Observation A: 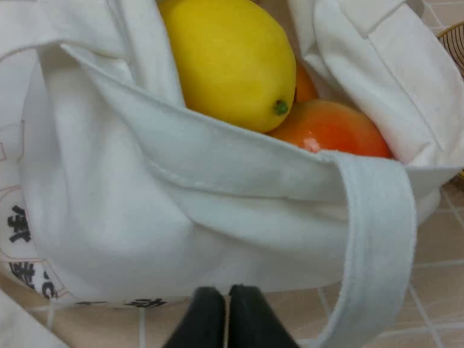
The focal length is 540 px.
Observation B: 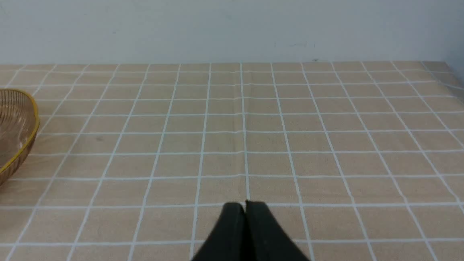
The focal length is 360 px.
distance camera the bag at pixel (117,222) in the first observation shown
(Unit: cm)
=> 19.9 centimetres
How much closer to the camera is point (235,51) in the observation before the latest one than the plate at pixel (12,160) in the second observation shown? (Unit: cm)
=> 8.9 centimetres
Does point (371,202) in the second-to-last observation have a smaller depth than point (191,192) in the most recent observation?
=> yes
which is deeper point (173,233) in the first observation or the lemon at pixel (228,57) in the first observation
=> the lemon at pixel (228,57) in the first observation
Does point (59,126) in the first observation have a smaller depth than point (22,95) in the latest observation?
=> yes
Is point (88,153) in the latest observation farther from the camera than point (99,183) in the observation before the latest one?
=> yes
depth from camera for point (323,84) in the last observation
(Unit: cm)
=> 51.6 centimetres
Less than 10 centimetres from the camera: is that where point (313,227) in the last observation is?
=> no
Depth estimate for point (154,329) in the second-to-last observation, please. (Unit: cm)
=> 27.2 centimetres
